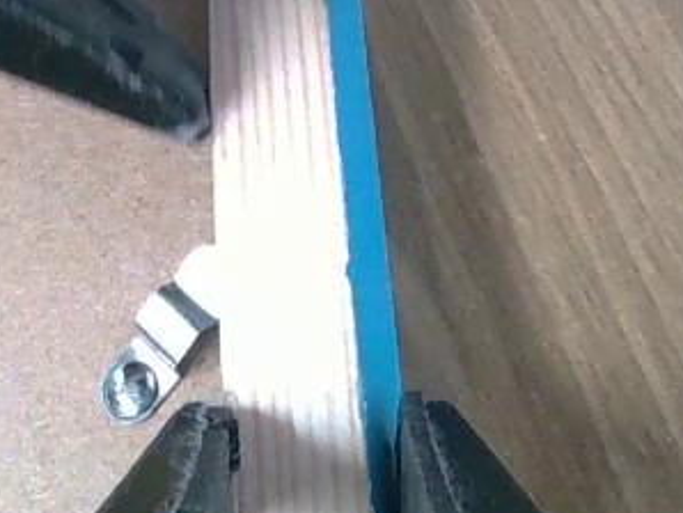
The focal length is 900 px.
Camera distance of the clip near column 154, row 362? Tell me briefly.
The clip near column 154, row 362 sits about 110 mm away.
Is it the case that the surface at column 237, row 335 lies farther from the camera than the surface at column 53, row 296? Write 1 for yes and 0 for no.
0
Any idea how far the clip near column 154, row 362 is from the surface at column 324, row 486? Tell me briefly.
My estimate is 31 mm.
